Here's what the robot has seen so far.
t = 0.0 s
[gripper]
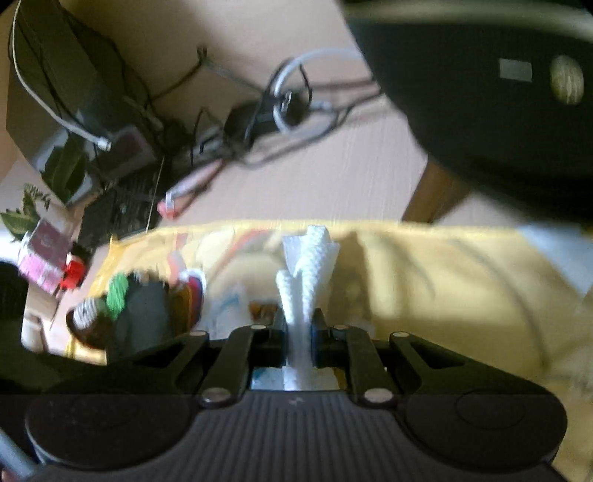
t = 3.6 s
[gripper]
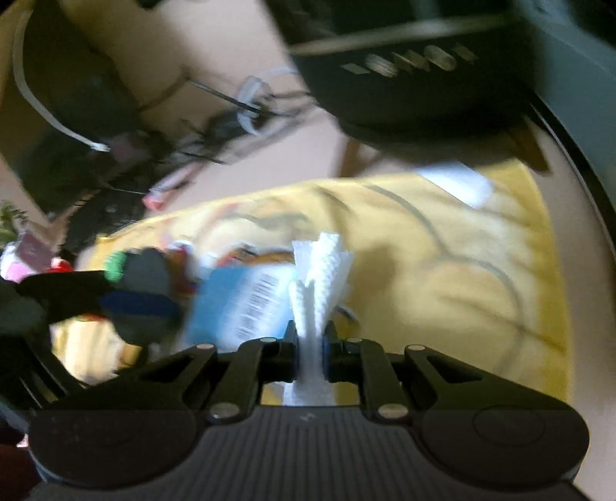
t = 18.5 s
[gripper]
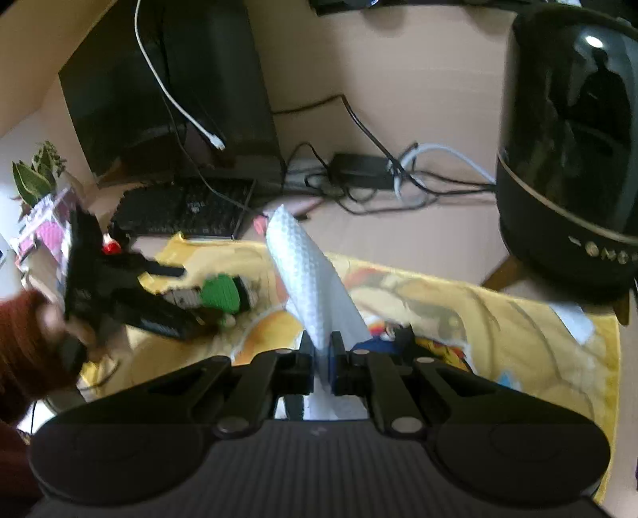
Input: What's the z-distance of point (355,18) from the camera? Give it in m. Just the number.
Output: 0.309
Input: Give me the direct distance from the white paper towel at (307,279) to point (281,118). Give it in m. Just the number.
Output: 0.446
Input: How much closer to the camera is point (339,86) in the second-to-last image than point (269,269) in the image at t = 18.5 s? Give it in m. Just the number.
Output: 0.228
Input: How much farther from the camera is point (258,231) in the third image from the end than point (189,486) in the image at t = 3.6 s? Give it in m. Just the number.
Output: 0.225
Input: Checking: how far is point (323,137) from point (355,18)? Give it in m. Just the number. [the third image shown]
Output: 0.221
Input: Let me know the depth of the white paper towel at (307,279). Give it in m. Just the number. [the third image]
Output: 0.136
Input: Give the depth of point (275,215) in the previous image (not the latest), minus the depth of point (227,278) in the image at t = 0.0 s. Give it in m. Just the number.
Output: 0.048
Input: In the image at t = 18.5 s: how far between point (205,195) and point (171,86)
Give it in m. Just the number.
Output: 0.209
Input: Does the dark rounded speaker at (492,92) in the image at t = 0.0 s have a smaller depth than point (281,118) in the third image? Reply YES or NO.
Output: YES
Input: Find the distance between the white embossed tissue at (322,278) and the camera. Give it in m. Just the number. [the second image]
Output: 0.147
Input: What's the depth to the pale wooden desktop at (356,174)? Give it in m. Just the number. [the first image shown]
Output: 0.241
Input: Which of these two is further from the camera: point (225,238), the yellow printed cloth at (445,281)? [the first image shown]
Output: point (225,238)
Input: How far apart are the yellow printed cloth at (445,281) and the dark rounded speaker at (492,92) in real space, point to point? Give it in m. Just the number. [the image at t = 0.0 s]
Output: 0.114
